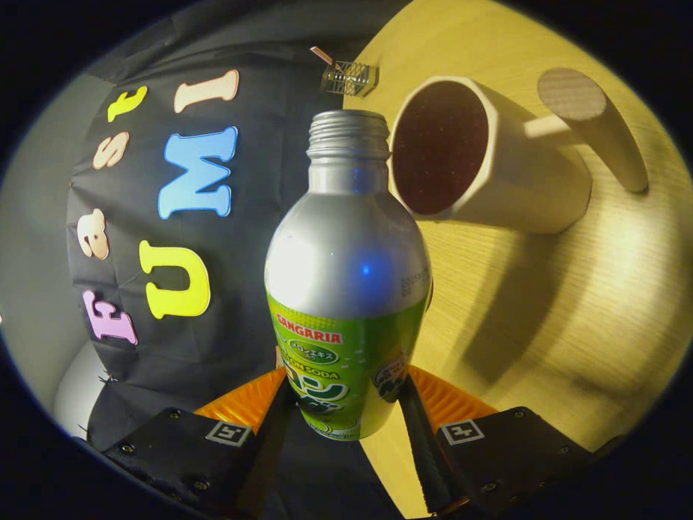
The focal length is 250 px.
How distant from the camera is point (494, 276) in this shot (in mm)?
197

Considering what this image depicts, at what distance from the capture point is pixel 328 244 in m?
0.07

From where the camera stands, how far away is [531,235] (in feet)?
0.51

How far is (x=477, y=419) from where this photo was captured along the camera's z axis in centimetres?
6.5

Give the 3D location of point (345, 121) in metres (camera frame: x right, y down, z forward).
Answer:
(-0.001, -0.053, 0.069)

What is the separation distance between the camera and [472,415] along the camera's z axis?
75 millimetres

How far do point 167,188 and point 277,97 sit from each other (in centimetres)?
51.7

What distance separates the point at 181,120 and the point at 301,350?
976mm

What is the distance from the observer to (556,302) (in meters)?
0.13

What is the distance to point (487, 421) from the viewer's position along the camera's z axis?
2.43 inches

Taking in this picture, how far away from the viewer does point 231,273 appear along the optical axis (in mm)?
763

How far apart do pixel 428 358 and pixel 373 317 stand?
0.28 metres

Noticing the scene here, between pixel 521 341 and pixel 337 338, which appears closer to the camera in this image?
pixel 337 338

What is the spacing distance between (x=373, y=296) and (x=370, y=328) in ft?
0.04

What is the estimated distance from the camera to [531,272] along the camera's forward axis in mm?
156

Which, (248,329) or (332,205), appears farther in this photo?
(248,329)

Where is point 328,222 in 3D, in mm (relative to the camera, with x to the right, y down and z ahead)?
(-5, -13, 75)

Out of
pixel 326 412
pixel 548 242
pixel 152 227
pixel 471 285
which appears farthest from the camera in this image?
pixel 152 227

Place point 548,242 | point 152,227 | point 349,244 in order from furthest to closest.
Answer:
1. point 152,227
2. point 548,242
3. point 349,244

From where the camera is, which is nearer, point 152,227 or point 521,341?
point 521,341

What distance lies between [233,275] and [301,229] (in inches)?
30.81

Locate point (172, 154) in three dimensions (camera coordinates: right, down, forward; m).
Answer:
(-0.608, -0.435, 0.620)

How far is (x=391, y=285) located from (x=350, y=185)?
39 mm
